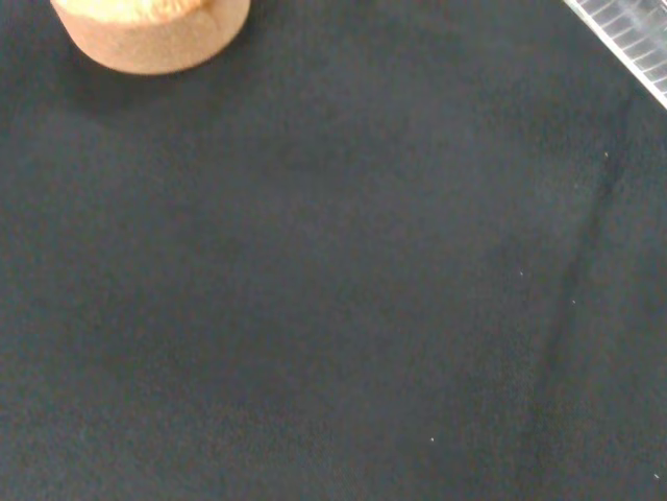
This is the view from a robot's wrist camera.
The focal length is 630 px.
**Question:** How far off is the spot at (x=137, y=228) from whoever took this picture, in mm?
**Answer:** roughly 233mm

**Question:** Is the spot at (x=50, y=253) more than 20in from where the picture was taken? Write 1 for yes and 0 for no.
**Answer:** 0

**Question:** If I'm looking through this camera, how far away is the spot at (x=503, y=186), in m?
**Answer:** roughly 0.242m

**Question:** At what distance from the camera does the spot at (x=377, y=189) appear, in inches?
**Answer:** roughly 9.5in

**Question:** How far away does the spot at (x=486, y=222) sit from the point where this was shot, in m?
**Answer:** roughly 0.237m

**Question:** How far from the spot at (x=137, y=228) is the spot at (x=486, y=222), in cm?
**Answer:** roughly 12.8cm

